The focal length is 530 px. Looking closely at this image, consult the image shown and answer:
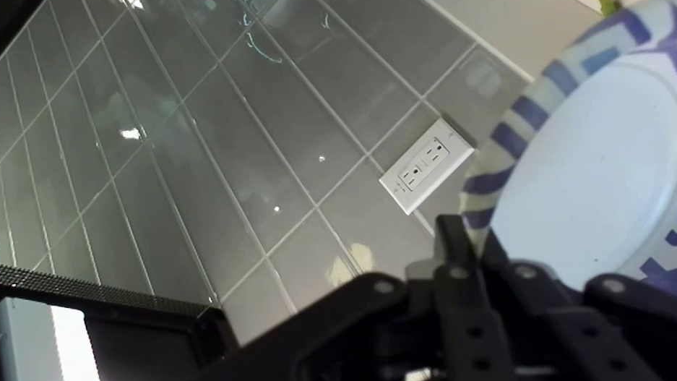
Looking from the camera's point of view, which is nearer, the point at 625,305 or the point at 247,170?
the point at 625,305

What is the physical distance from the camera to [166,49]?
1.203 m

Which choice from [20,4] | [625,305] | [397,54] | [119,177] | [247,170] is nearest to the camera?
[625,305]

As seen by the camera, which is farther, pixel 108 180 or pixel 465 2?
pixel 108 180

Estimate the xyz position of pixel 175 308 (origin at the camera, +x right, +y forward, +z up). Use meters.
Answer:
(-0.230, 0.764, -0.168)

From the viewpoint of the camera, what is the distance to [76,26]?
1549 millimetres

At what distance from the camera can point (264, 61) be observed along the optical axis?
38.52 inches

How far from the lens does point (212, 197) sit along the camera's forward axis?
944mm

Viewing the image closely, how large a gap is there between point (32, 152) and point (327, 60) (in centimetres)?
97.4

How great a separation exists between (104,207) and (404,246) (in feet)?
2.439

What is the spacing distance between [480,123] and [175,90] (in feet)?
2.321

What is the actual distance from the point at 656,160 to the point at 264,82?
2.721ft

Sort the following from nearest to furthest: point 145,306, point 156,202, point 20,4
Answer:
1. point 145,306
2. point 156,202
3. point 20,4

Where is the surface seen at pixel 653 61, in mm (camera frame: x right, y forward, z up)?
(101, 166, 41)

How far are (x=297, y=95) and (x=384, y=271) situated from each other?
36.4cm

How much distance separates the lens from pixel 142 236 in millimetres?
1027

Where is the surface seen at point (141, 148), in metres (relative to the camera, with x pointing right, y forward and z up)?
(-0.410, 1.131, 0.088)

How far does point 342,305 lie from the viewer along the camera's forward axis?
0.364 ft

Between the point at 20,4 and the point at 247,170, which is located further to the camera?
the point at 20,4

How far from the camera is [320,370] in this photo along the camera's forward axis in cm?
9.9

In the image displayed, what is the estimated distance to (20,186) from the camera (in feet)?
4.652

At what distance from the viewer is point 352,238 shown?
2.390 ft

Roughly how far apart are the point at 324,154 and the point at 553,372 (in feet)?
2.392
